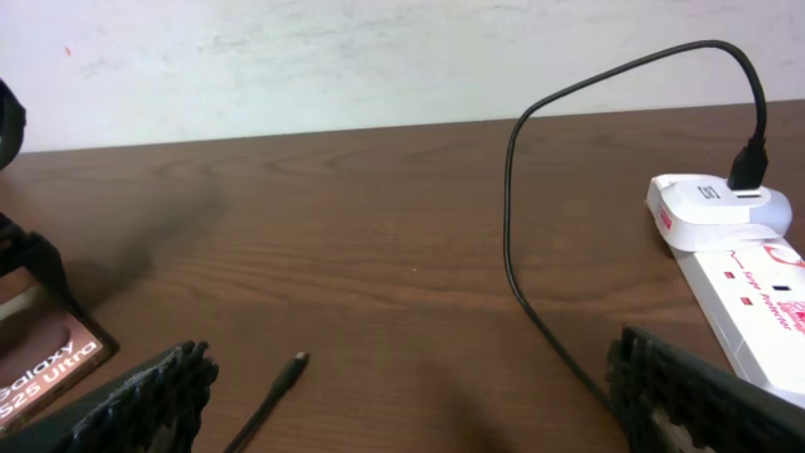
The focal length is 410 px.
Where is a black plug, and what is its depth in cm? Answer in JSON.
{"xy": [750, 162], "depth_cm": 25.9}
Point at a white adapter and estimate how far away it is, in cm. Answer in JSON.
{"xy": [711, 219], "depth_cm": 26.2}
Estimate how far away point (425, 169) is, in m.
0.48
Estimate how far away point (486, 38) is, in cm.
50.2
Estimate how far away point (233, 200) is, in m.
0.49
